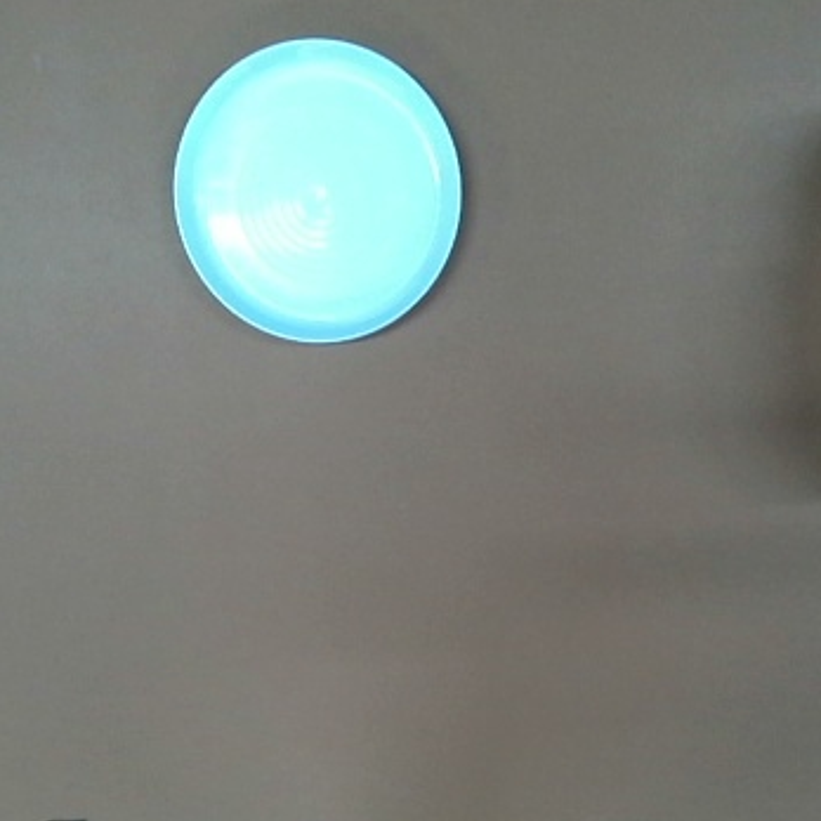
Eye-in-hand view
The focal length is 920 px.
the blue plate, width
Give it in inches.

Probably around 7.3 inches.

